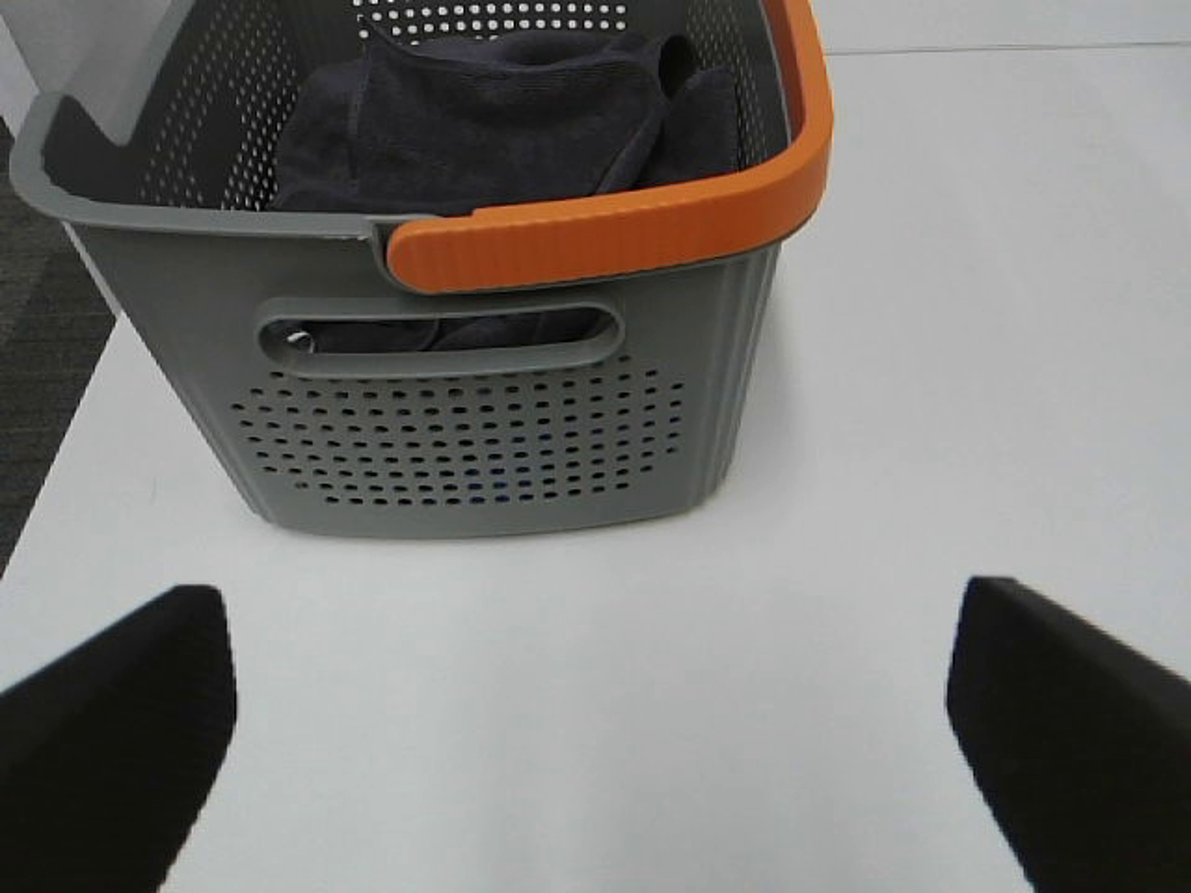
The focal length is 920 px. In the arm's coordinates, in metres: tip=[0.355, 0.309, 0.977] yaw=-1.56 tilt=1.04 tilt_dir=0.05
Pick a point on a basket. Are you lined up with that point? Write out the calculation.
Basket: at (505, 449)
Where the gripper would land, going straight down: below the picture
Error right in the picture ≈ -0.040 m
Error up in the picture ≈ 0.157 m
Picture right, in the arm's axes = (cos(yaw), sin(yaw)) = (cos(-1.56), sin(-1.56)) = (0.011, -1.000)
Picture up, in the arm's axes = (-sin(yaw), cos(yaw)) = (1.000, 0.011)
Move = error right × picture right + error up × picture up = -0.040 × (0.011, -1.000) + 0.157 × (1.000, 0.011) = (0.157, 0.042) m
New position = tip + move = (0.355, 0.309) + (0.157, 0.042) = (0.512, 0.351) m
Length of the move = √(0.157² + 0.042²) = 0.163 m
Lined up (within 0.02 m)? 0.163 ≥ 0.02, so no
